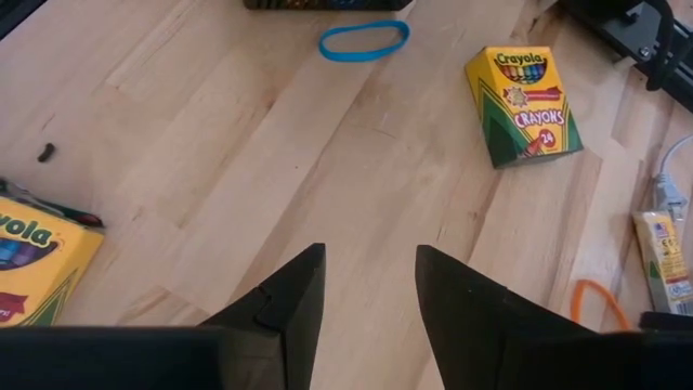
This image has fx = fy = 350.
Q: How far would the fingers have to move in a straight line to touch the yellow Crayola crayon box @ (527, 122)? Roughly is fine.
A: The distance from the fingertips to the yellow Crayola crayon box @ (527, 122) is 23 centimeters.
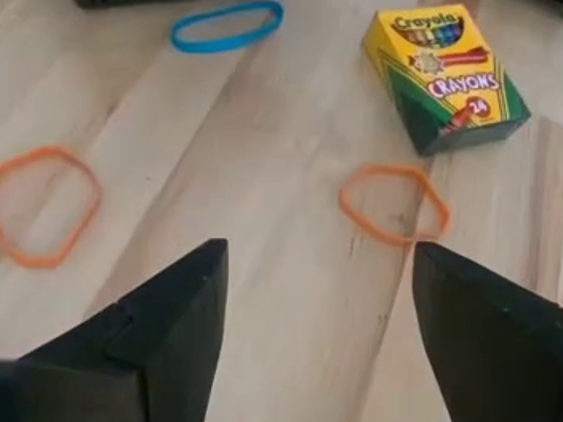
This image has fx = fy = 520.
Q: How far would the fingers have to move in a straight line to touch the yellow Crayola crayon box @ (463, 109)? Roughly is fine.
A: The distance from the fingertips to the yellow Crayola crayon box @ (463, 109) is 24 centimeters.
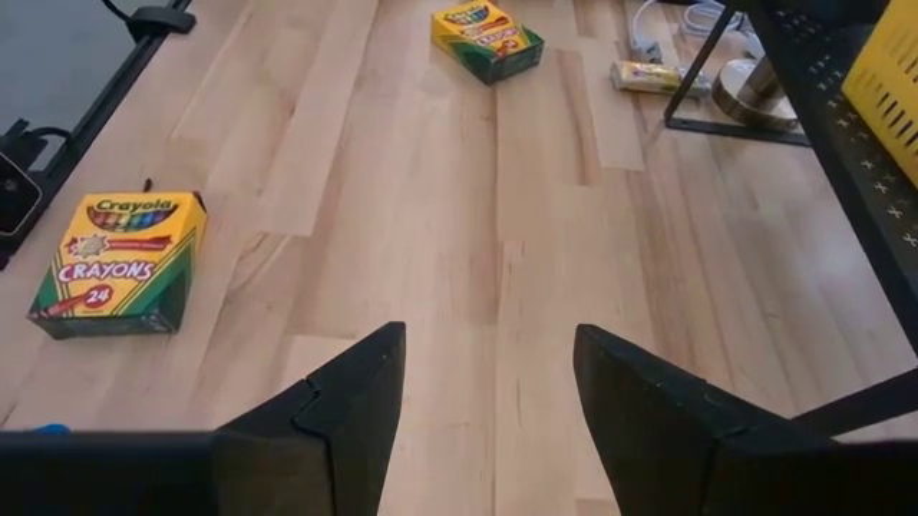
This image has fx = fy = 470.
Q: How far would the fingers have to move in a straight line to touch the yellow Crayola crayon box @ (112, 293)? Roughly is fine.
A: The distance from the fingertips to the yellow Crayola crayon box @ (112, 293) is 27 centimeters.
